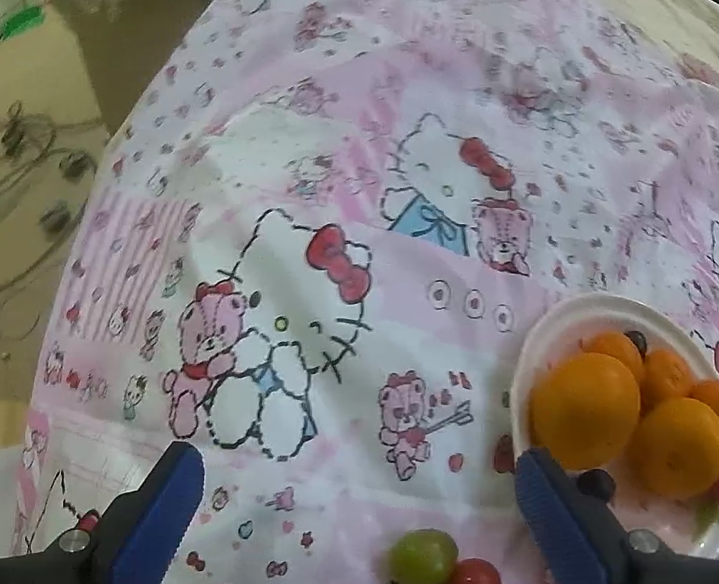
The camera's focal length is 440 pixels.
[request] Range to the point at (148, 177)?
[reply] 280 mm.
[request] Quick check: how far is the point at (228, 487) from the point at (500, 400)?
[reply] 148 mm.
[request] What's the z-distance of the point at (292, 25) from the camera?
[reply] 334 mm.
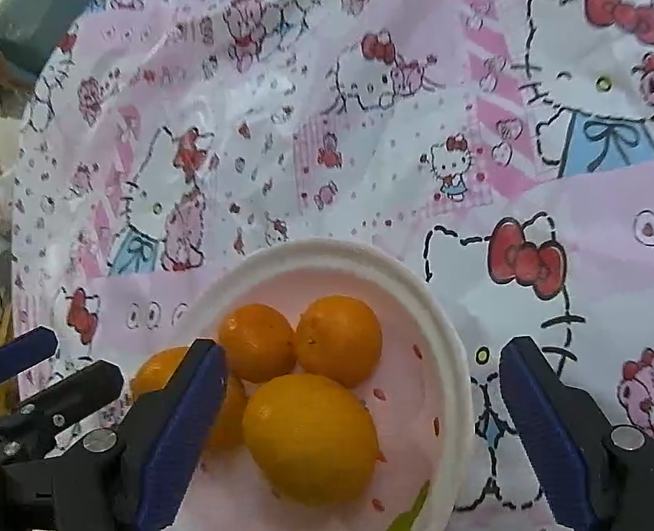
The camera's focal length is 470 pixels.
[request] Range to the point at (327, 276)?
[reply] 248 mm.
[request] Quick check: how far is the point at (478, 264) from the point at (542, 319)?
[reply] 43 mm.
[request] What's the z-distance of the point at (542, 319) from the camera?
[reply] 180 mm.
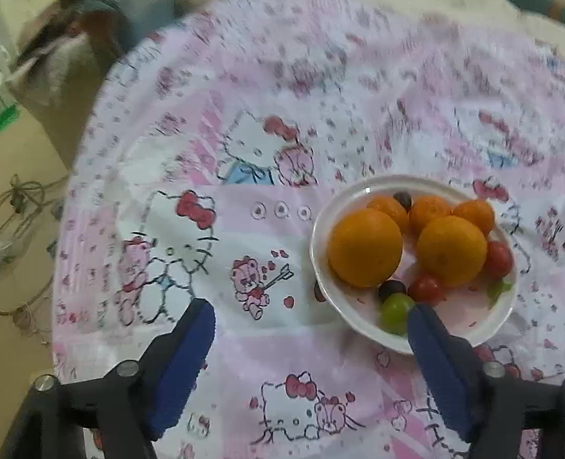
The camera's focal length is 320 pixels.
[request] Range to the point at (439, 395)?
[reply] 75 mm.
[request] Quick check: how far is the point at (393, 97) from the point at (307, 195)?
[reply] 210 mm.
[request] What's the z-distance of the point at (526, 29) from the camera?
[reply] 651 mm.
